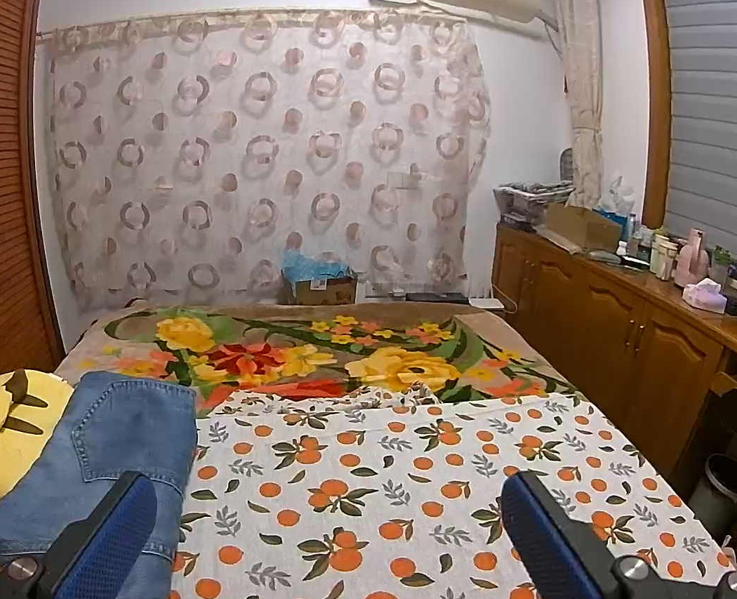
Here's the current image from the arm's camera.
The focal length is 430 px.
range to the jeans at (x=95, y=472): 31.0 cm.
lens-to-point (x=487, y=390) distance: 108.5 cm.
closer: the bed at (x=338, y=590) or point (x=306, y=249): The bed at (x=338, y=590).
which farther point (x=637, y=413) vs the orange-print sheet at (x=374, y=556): Point (x=637, y=413).
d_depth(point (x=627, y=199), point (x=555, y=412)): 125.0 cm.
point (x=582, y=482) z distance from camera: 39.8 cm.
